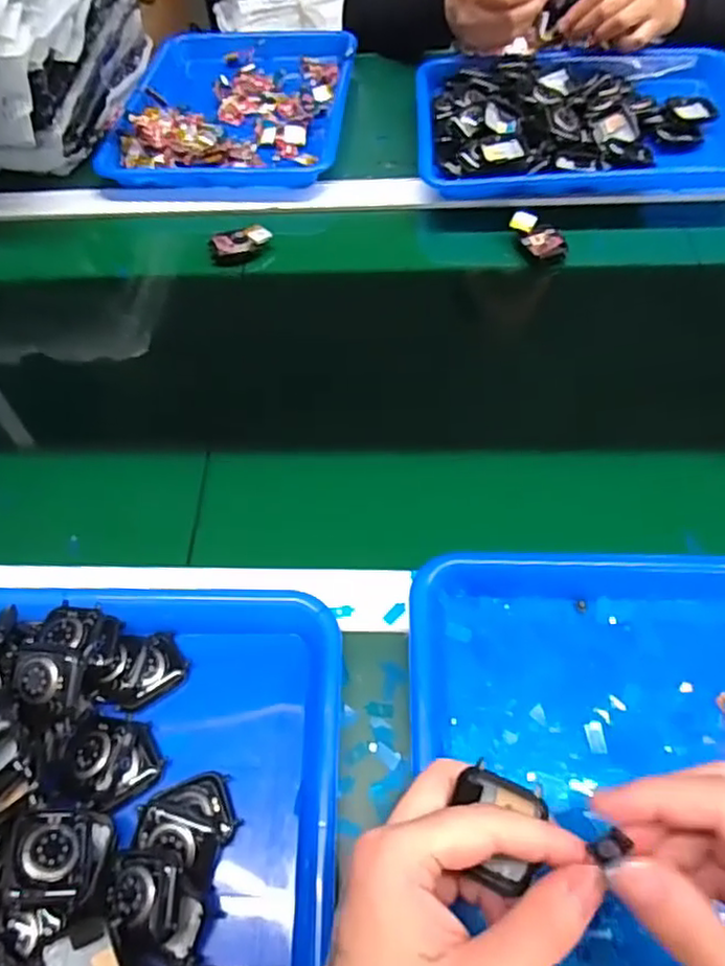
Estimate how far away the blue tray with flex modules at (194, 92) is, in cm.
76.6
